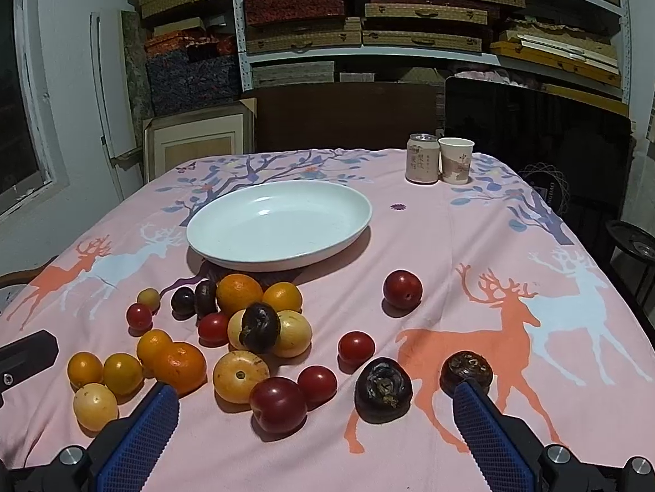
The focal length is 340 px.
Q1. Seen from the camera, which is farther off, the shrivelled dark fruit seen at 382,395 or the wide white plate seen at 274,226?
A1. wide white plate

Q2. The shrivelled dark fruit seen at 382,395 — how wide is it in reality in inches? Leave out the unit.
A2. 1.7

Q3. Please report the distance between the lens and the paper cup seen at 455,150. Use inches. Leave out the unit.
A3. 22.6

